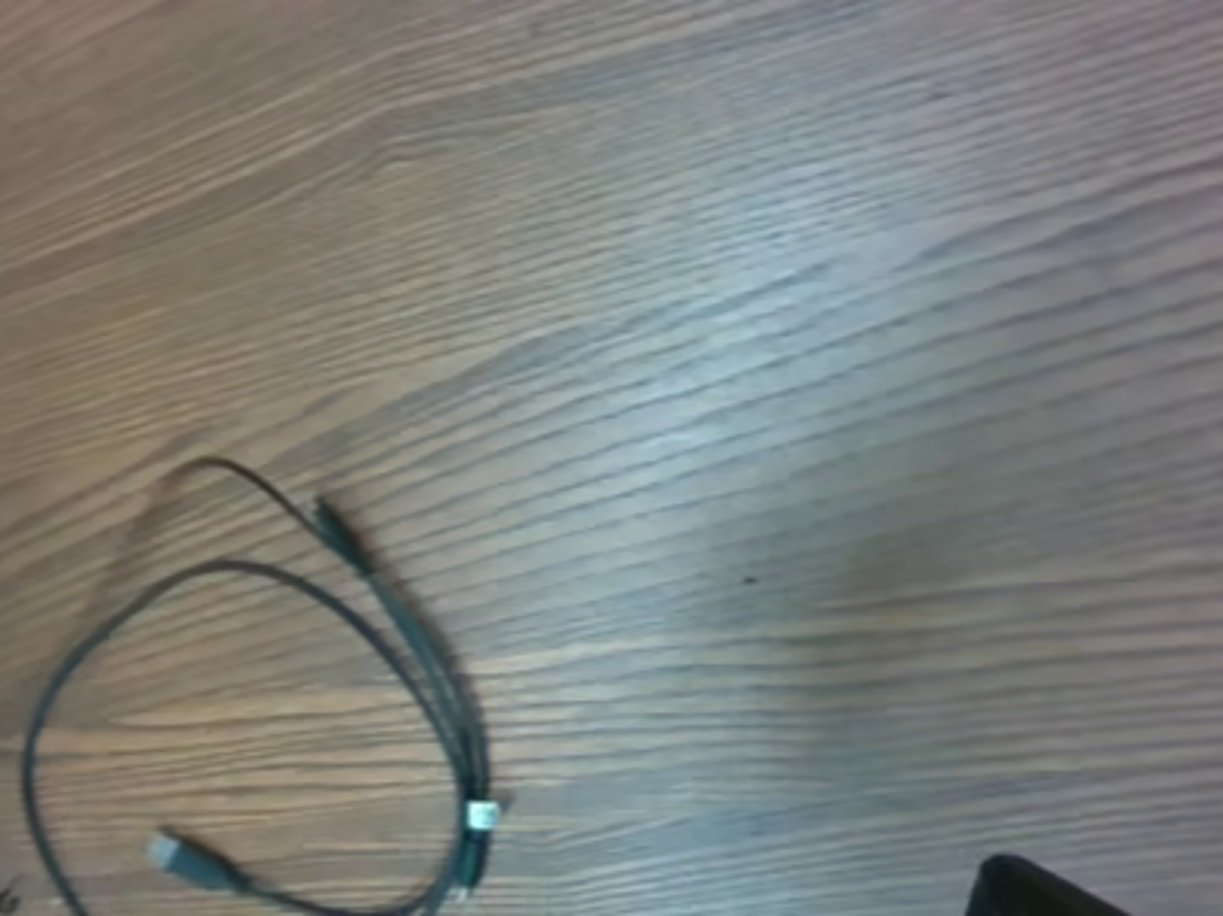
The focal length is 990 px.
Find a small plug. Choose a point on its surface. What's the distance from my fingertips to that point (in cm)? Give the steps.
Where the fingertips would meet: at (487, 902), depth ≈ 9.5 cm
Small plug: at (183, 859), depth ≈ 44.3 cm
Forward = object depth - fingertip depth = 44.3 - 9.5 = 34.8 cm
Right of the fingertips ≈ -13.8 cm
Down from the fingertips ≈ 10.9 cm
Straight-line distance = √(forward² + right² + down²) = √(34.8² + (-13.8)² + 10.9²) = 39.0 cm
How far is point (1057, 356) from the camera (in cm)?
32.7
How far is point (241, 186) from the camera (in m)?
0.410
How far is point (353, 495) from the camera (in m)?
0.408
